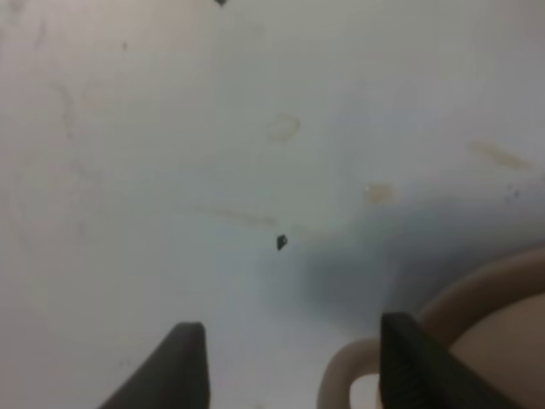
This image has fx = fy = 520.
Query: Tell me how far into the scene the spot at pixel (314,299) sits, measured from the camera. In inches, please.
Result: 6.4 inches
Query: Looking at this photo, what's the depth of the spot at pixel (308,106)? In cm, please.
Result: 14.3 centimetres
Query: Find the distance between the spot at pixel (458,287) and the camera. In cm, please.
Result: 15.3 centimetres
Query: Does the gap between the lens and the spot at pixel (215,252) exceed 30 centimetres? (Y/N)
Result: N
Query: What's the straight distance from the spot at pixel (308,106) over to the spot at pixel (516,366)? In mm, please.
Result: 80 millimetres
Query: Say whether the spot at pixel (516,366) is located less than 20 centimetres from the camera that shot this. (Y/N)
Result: Y
